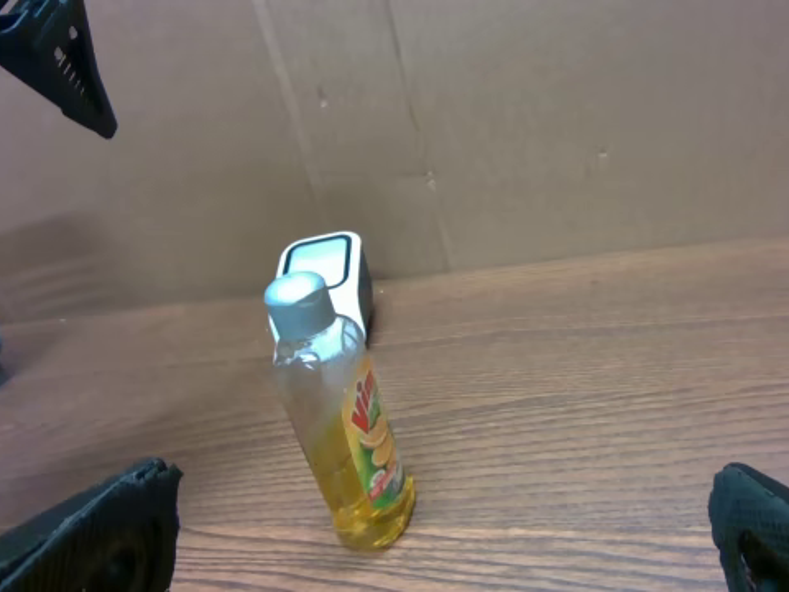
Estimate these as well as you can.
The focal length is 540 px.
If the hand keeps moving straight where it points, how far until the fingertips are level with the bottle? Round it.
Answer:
Estimated 0.15 metres.
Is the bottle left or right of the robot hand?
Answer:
Going by the photo, left.
